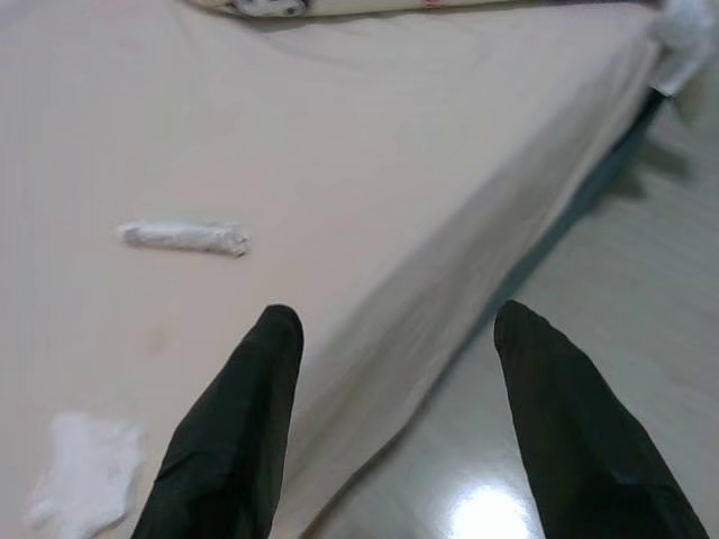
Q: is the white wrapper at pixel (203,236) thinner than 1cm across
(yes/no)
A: no
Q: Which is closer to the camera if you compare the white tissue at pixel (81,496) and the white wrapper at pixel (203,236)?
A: white tissue
